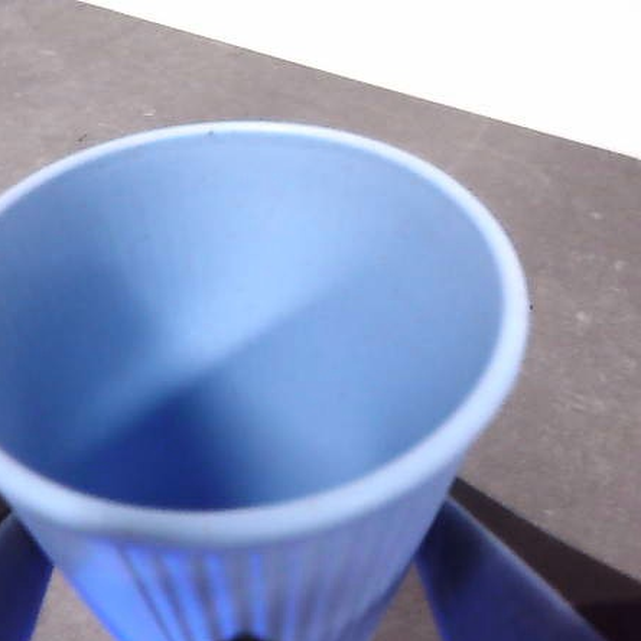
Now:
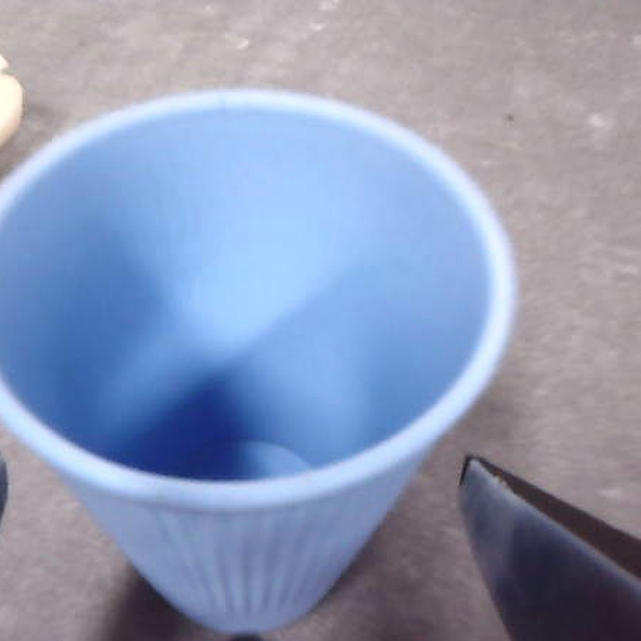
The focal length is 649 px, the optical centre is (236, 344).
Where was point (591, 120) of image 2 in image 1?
[578, 315]
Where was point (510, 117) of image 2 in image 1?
[531, 306]
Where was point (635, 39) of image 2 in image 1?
[617, 263]
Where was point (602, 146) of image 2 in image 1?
[581, 332]
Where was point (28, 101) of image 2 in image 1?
hidden
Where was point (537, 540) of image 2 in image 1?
on the gripper
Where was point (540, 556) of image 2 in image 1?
on the gripper
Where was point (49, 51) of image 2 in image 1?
hidden
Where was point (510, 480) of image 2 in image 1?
on the gripper
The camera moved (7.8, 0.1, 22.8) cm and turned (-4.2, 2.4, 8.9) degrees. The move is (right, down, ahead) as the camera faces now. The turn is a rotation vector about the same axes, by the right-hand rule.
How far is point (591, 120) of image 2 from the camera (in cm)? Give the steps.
Same point in image 1: (578, 315)
Lens distortion: small
Corrected for the turn = (578, 315) rotated by (4.2, -2.4, -8.9) degrees = (535, 218)
Disparity in y = 218 - 120 = 98 px
Pixels from centre = 218 - 344 = -126 px
Depth = (focal length * move down - pixels from centre * move ahead) / disparity = (649 * 0.1 - (-126) * 22.8) / 98 = (64.9 - (-2872.8)) / 98 = 2937.7 / 98 = 30.0 cm
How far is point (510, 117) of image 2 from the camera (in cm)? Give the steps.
Same point in image 1: (531, 306)
Lens distortion: small
Corrected for the turn = (531, 306) rotated by (4.2, -2.4, -8.9) degrees = (489, 216)
Disparity in y = 216 - 117 = 99 px
Pixels from centre = 216 - 344 = -128 px
Depth = (focal length * move down - pixels from centre * move ahead) / disparity = (649 * 0.1 - (-128) * 22.8) / 99 = (64.9 - (-2918.4)) / 99 = 2983.3 / 99 = 30.1 cm
